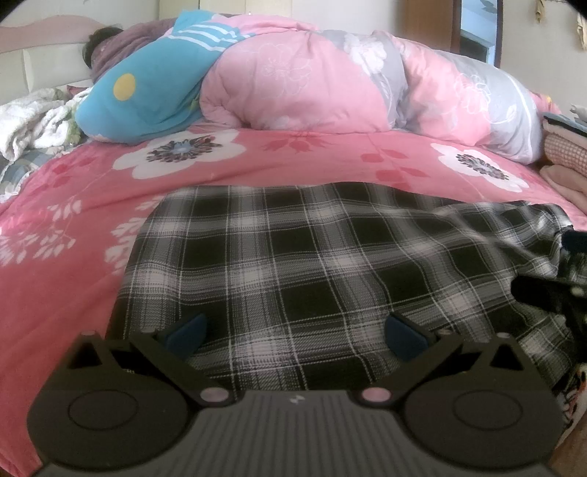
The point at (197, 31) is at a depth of 38.7 centimeters.
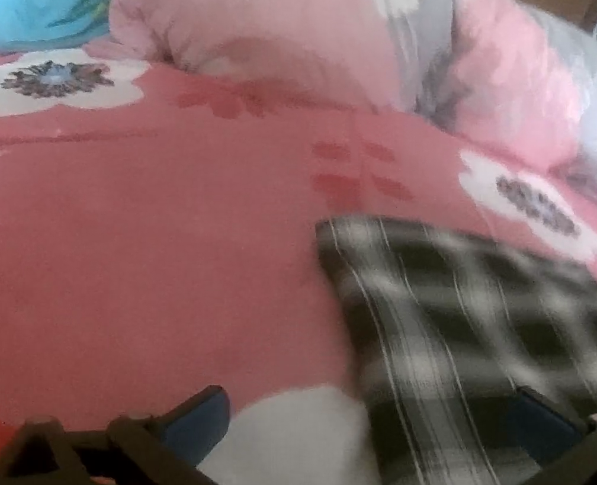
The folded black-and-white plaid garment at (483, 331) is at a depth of 21.5 centimeters.
